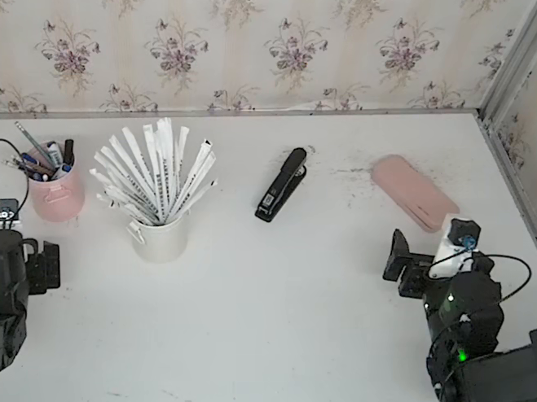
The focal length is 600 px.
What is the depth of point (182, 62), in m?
1.188
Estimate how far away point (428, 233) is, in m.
1.044
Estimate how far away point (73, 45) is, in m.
1.152
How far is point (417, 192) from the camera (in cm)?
110.7
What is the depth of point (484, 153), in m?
1.184
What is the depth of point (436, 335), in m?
0.764
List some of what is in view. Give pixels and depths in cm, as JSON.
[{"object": "black stapler", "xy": [267, 209], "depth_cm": 105.6}]
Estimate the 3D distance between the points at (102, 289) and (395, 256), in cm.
46.9
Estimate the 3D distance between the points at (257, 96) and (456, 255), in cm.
59.2
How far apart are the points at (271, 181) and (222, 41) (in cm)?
29.3
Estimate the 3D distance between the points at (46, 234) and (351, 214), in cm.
55.1
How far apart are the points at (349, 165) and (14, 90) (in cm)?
69.4
